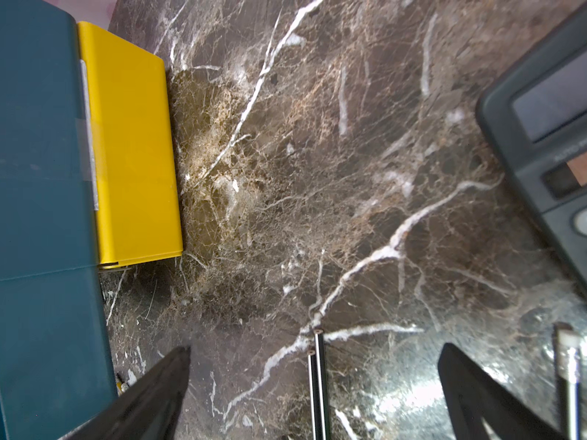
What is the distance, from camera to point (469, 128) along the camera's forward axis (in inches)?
4.98

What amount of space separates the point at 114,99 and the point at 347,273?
25.6cm

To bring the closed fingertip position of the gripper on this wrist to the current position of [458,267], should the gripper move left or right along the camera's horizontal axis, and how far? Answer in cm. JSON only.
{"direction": "right", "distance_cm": 8.6}

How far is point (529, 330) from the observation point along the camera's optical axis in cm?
11.5

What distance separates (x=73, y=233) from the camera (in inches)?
7.88

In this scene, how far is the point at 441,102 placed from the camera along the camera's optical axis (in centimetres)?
13.3

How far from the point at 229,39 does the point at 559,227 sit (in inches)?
10.52

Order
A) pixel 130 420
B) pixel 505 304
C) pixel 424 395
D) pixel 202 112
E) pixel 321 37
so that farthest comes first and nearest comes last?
pixel 202 112 > pixel 321 37 > pixel 424 395 > pixel 505 304 > pixel 130 420

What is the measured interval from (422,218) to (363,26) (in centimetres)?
12.1

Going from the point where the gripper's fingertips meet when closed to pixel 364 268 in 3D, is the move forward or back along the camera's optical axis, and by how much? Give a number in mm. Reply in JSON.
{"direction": "forward", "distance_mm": 69}

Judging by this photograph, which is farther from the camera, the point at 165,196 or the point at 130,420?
the point at 165,196

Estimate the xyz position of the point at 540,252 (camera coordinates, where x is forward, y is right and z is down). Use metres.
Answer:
(0.111, 0.119, 0.014)

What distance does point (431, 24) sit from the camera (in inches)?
5.31

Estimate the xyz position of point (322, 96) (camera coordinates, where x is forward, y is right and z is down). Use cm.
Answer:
(17.7, 2.1, -8.3)

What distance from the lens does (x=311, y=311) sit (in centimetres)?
19.0

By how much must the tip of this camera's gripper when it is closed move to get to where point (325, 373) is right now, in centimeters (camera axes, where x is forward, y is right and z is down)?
(8.9, 1.8, 5.7)

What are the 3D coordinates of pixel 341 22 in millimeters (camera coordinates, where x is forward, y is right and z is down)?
(167, 33, -126)

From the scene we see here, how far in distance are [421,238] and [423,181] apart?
0.032 m

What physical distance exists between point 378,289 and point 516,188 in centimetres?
9.0

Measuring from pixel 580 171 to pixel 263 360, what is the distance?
0.234 meters

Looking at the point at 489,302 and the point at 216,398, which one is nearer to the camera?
the point at 489,302

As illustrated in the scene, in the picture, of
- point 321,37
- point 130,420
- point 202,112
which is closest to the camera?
point 130,420

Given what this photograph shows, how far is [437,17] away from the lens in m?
0.133

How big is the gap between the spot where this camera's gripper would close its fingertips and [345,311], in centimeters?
8.4

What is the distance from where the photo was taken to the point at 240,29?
0.729 feet

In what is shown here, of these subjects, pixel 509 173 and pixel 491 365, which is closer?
pixel 509 173

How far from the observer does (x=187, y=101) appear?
27.3 centimetres
